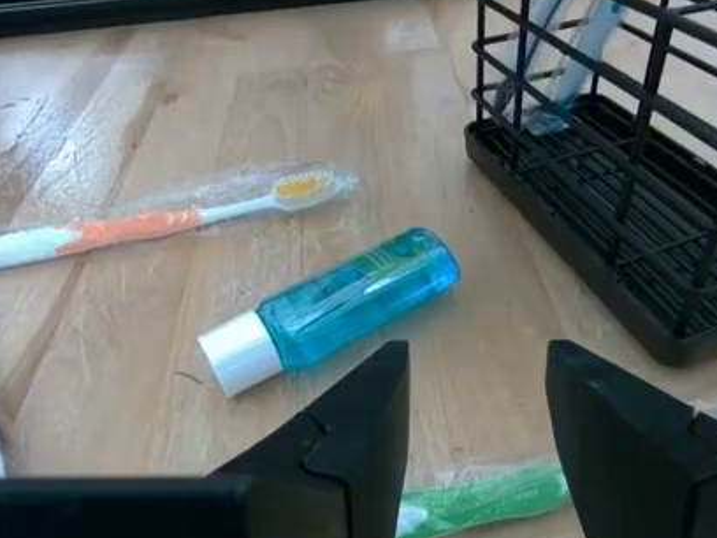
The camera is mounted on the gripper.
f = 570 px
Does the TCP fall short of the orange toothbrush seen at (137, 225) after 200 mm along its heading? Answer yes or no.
no
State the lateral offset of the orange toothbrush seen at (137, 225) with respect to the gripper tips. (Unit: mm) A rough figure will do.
Something like 137 mm to the left.
